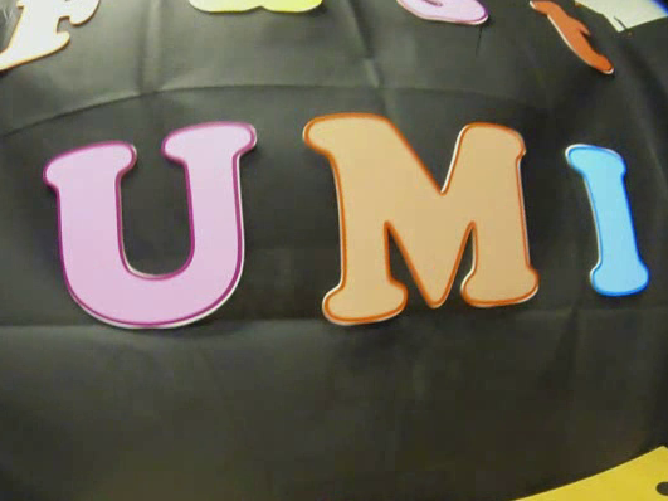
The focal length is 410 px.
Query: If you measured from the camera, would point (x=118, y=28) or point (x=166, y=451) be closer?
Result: It looks like point (x=166, y=451) is nearer.
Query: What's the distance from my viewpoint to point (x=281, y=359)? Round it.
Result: Approximately 45 centimetres.
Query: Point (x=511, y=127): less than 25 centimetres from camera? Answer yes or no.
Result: No.
